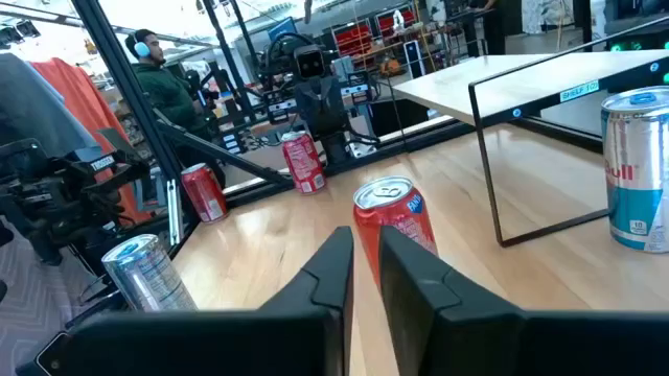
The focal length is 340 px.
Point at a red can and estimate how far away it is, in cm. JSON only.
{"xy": [199, 178], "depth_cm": 70.5}
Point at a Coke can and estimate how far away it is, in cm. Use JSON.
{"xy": [300, 155], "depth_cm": 66.0}
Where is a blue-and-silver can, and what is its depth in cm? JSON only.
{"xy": [635, 110], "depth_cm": 26.0}
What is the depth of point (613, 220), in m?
0.315
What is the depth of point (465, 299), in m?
0.061
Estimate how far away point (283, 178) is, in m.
0.768
